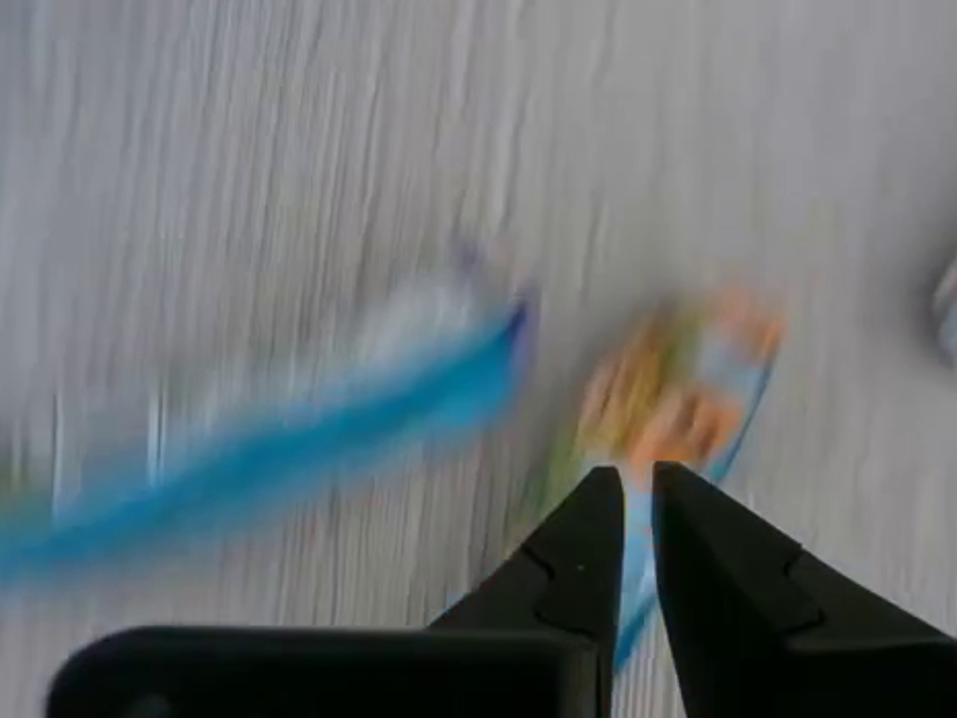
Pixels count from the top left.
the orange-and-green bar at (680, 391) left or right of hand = Right
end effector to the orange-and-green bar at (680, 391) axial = 7 cm
